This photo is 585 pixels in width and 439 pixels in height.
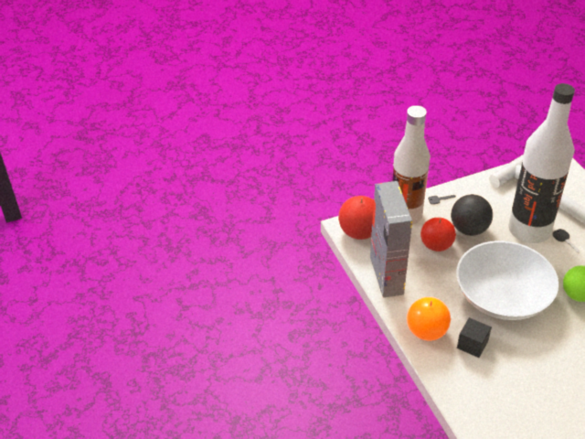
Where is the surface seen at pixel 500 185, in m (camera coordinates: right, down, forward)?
(0.384, -0.063, 1.597)

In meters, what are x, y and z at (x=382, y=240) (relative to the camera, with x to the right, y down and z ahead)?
(0.142, 0.032, 1.365)

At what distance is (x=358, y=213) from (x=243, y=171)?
1.135 m

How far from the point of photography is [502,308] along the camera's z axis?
1398 mm

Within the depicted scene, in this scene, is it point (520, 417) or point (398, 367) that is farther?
point (398, 367)

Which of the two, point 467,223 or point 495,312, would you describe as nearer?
point 495,312

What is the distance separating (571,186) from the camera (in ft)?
5.274

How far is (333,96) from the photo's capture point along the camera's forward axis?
2.822 metres

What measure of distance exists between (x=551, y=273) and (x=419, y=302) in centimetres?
23.6

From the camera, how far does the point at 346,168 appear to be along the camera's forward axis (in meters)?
2.568

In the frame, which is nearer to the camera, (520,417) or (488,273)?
(520,417)

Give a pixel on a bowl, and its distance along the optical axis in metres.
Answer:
(506,280), 1.440 metres

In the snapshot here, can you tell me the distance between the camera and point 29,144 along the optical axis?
2672 mm

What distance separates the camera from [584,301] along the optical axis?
1392 millimetres

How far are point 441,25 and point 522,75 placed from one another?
39.2 centimetres

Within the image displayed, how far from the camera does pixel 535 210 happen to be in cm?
145.2

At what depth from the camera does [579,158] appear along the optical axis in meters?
2.583

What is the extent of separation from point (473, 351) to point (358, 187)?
1.220m

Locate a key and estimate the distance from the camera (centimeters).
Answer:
(564, 237), 151.0 centimeters
